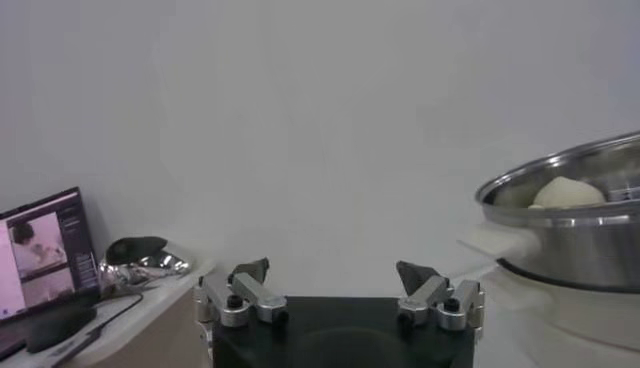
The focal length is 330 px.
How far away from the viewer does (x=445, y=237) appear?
70.3 cm

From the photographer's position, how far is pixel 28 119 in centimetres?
78.8

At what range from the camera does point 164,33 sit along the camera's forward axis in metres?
0.731

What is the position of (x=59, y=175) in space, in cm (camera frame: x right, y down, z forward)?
(-63.5, -2.4, 78.9)

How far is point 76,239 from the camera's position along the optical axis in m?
0.761

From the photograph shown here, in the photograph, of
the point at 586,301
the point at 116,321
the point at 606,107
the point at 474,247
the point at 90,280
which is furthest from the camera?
the point at 90,280

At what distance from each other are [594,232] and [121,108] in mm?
872

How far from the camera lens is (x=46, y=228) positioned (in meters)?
0.778

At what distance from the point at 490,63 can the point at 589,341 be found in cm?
54.3

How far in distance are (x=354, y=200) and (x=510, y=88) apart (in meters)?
0.391

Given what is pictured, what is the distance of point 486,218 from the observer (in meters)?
0.376

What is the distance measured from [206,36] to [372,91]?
38.5 centimetres

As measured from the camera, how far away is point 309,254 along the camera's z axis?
28.97 inches

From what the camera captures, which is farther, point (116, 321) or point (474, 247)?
point (116, 321)

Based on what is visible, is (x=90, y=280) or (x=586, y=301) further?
(x=90, y=280)

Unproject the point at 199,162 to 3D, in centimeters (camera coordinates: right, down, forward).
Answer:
(-27.7, -5.2, 74.5)

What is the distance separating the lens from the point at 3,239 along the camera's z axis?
0.794 m

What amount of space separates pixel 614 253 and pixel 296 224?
0.557m

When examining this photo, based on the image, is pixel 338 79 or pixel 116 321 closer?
pixel 116 321

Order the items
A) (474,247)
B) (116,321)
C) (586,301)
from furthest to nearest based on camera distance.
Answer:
1. (116,321)
2. (474,247)
3. (586,301)

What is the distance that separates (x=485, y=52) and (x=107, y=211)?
0.915m

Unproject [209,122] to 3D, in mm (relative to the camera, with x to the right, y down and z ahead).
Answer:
(-251, -141, 735)

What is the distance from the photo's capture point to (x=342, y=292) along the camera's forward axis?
28.89 inches
